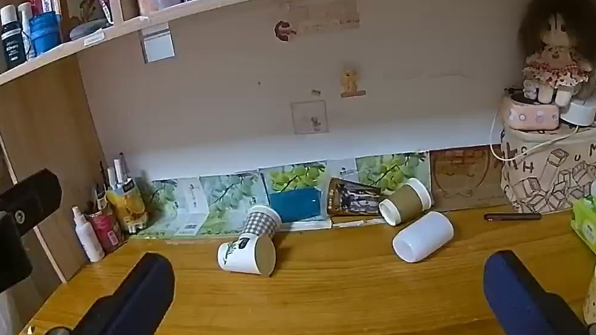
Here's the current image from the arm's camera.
What's the minimum gripper opening that fits around the white cup at column 252, row 253 in inches?
Approx. 2.7 inches.

